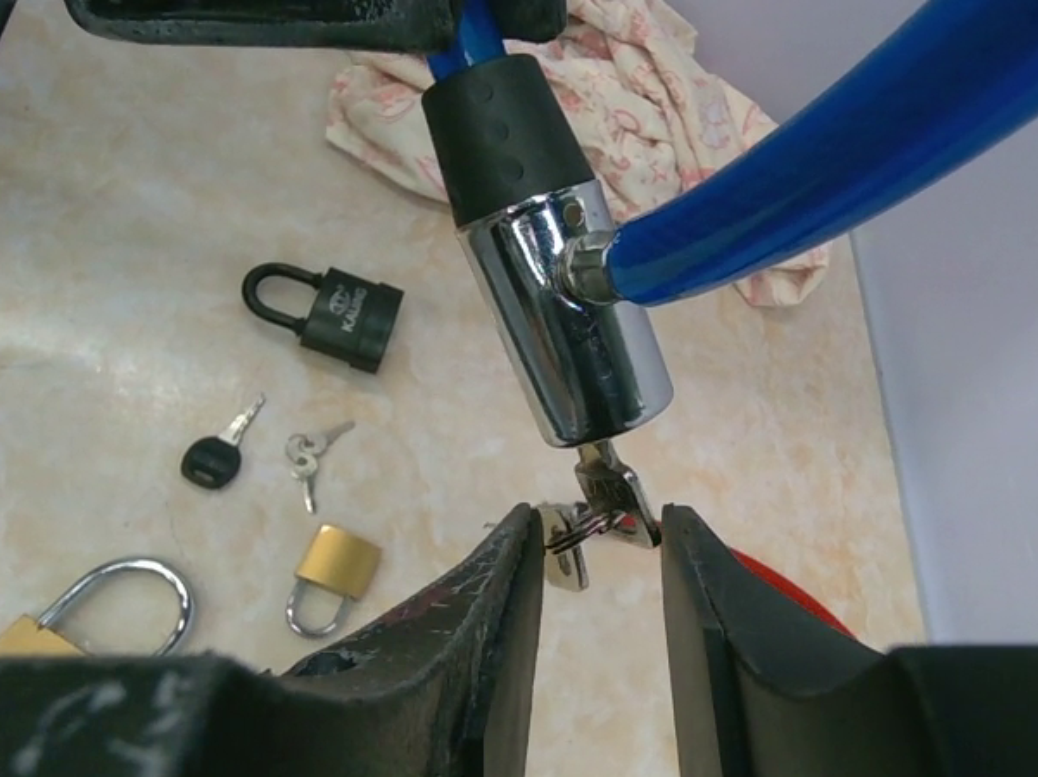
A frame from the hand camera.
What's the grasp width for the little black padlock near (344, 328)? I need it in cm.
The estimated width of the little black padlock near (344, 328) is 5.1 cm.
Does the smaller brass padlock near (339, 565) fit in 2 cm of space side to side?
No
So how far is the little black padlock near (344, 328) from the small key near (213, 456)? I need it in cm.
The actual distance between the little black padlock near (344, 328) and the small key near (213, 456) is close to 10.2 cm.
Longest side of the little black padlock near (344, 328) — how long? I need it in cm.
Along its longest axis, the little black padlock near (344, 328) measures 8.8 cm.
How far back from the lens is the little black padlock near (344, 328)? I need it in cm.
The little black padlock near (344, 328) lies at roughly 44.3 cm from the camera.
Which one is less deep in the scene, the small key near (213, 456) or the pink cloth?
The small key near (213, 456) and the pink cloth differ in depth, and the closer of them is the small key.
Longest side of the smaller brass padlock near (339, 565) — how long? I need it in cm.
Measured along its longest side, the smaller brass padlock near (339, 565) is about 5.9 cm.
